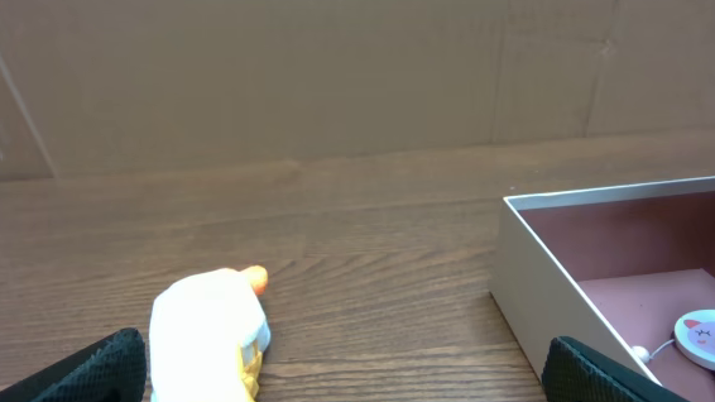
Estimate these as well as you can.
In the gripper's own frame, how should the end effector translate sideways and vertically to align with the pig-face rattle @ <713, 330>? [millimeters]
right by 249, down by 126
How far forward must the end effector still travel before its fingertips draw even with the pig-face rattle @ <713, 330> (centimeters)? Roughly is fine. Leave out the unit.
14
